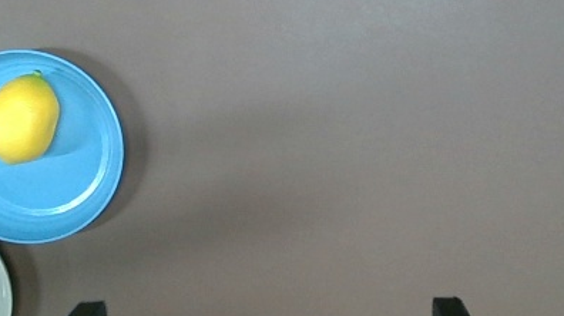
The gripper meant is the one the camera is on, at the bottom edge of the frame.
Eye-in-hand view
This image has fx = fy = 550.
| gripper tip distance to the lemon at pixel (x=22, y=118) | 0.427 m |
